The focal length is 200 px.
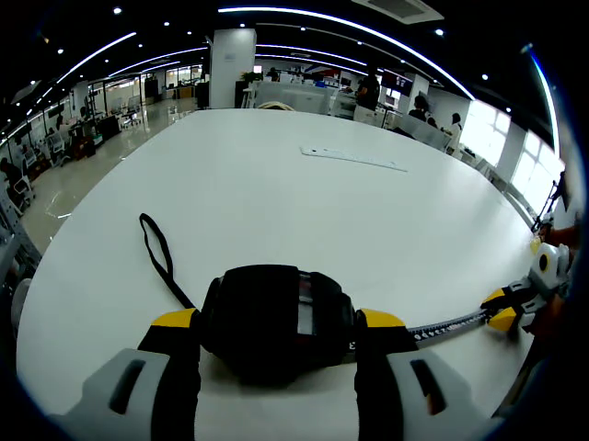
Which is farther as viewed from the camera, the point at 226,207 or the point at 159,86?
the point at 159,86

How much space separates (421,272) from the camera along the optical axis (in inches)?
7.59

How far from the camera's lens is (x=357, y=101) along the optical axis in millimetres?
2329

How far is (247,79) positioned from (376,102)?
7.077 ft

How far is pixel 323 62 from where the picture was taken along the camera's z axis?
4684 mm

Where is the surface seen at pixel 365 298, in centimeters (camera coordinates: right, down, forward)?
(7.6, 7.1, 16.6)

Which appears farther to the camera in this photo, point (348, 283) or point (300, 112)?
point (300, 112)

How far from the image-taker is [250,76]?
2.557 metres

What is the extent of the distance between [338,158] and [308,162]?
87 mm

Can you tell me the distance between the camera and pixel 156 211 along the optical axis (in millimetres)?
221

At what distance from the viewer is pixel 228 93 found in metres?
3.933

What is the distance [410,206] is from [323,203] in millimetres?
179

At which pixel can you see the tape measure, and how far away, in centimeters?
(276, 299), 7.4 centimeters

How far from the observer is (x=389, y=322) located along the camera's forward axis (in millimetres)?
83

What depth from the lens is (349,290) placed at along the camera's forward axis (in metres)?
0.171

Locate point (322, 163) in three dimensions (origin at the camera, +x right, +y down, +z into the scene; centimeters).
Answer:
(7.2, -12.3, 37.6)

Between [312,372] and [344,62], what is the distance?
733.5 centimetres

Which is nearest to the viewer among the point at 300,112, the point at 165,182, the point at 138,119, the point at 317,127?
the point at 165,182
